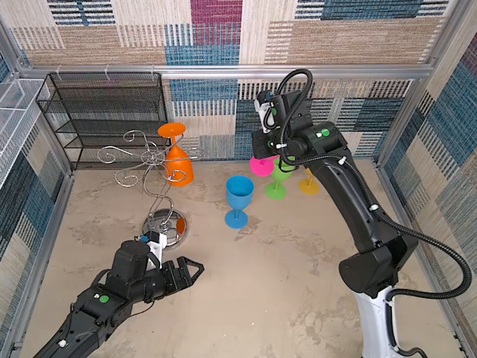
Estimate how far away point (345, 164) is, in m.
0.574
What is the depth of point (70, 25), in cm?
87.1
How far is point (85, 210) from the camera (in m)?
1.105
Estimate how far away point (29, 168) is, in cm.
101.9
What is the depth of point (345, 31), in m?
0.913
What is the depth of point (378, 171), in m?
1.250
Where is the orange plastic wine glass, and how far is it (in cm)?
(179, 169), 93.6 cm
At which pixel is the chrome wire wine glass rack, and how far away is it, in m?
(154, 161), 0.797 m
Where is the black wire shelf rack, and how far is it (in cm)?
(99, 120), 112.2 cm
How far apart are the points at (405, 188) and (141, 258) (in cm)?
98.2
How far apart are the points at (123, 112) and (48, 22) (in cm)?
32.7
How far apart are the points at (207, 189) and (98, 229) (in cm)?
38.9
